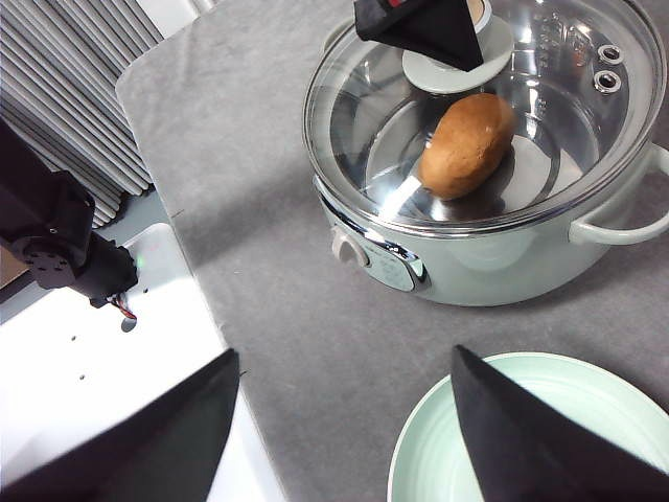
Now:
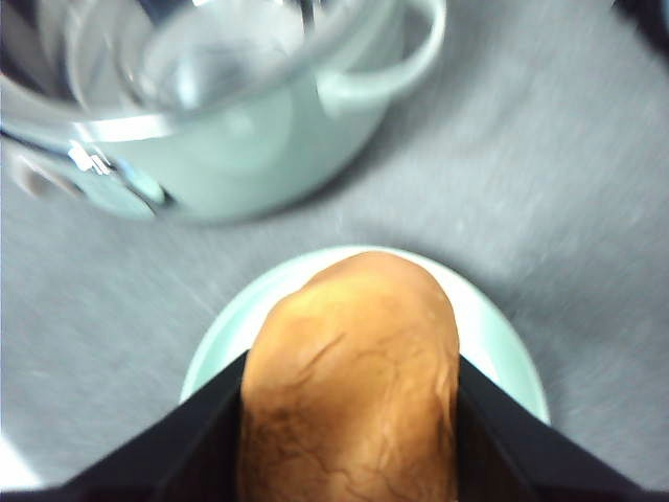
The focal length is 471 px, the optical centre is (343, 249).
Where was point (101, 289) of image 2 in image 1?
[346, 334]
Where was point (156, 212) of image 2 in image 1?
[414, 286]
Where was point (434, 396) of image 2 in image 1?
moved
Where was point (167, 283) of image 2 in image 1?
[395, 343]
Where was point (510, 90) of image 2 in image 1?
out of view
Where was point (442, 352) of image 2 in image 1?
moved
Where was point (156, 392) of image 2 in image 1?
[370, 425]
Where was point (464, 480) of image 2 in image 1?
on the gripper
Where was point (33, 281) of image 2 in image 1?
[300, 316]
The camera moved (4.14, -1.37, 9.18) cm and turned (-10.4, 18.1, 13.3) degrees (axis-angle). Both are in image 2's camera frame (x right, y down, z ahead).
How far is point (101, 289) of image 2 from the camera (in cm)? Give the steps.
Same point in image 1: (346, 334)
Lens distortion: small
Without the rotation = (346, 334) rotated by (10.4, -18.1, -13.3) degrees = (205, 264)
Disparity in x = 205 − 101 = 104 px
Pixels from centre = 205 − 343 = -138 px
Depth = (focal length × move right − pixels from centre × move ahead) / disparity = (471 × 4.14 − (-138) × 9.18) / 104 = (1949.94 − (-1266.84)) / 104 = 3216.78 / 104 = 30.9 cm
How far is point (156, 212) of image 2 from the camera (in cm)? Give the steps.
Same point in image 1: (414, 286)
Lens distortion: small
Without the rotation = (414, 286) rotated by (10.4, -18.1, -13.3) degrees = (261, 200)
Disparity in x = 261 − 156 = 105 px
Pixels from centre = 261 − 343 = -82 px
Depth = (focal length × move right − pixels from centre × move ahead) / disparity = (471 × 4.14 − (-82) × 9.18) / 105 = (1949.94 − (-752.76)) / 105 = 2702.7 / 105 = 25.7 cm
